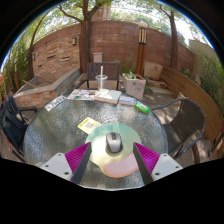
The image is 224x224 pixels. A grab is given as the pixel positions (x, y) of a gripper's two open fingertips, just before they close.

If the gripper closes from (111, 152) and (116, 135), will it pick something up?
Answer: No

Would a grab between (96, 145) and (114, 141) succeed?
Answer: No

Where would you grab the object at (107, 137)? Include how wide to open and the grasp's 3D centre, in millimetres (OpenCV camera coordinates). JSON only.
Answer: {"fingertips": [[104, 146], [123, 140]], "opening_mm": 80, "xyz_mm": [8, 122, 321]}

